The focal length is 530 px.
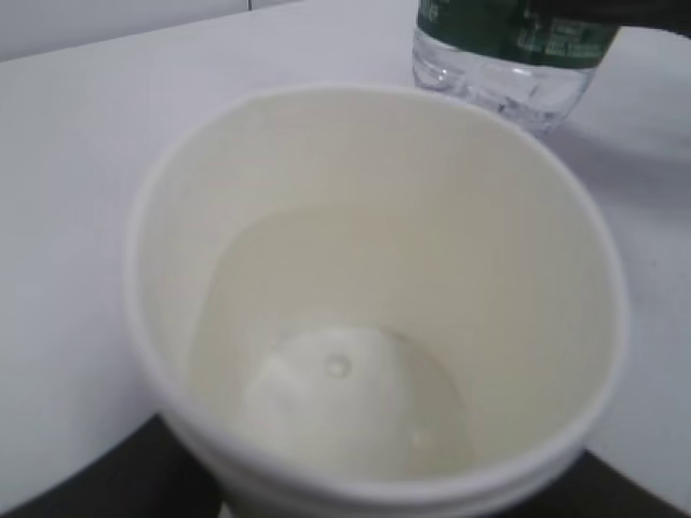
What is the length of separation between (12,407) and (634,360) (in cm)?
18.1

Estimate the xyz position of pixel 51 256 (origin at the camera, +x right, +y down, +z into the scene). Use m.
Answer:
(-0.102, 0.005, 0.186)

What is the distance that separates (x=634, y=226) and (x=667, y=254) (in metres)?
0.02

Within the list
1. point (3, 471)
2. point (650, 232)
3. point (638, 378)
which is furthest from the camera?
point (650, 232)

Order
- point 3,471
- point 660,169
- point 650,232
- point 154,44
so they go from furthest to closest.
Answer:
point 154,44
point 660,169
point 650,232
point 3,471

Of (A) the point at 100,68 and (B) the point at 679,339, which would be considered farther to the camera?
(A) the point at 100,68

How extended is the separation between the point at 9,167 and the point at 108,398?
134 mm

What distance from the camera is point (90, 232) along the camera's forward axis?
0.648 ft

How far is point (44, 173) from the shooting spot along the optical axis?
0.737 ft

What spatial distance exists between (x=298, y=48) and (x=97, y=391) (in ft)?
0.91

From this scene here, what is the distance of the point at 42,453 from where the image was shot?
132mm

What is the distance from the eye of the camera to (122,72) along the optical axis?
1.017 ft

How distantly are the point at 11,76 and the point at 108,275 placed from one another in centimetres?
18.5

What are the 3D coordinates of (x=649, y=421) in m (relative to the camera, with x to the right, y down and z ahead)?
(0.086, 0.051, 0.151)

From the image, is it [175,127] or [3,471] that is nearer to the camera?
[3,471]

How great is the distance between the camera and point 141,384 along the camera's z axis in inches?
5.88

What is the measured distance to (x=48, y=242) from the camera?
19.2 cm

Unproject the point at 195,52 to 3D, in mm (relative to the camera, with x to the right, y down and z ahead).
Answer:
(-96, -122, 343)

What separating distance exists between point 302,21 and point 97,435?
0.34 metres

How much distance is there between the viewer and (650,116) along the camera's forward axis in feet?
1.05

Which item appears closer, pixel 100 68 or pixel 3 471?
pixel 3 471

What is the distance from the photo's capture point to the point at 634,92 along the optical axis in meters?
0.35

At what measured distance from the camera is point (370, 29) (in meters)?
0.40
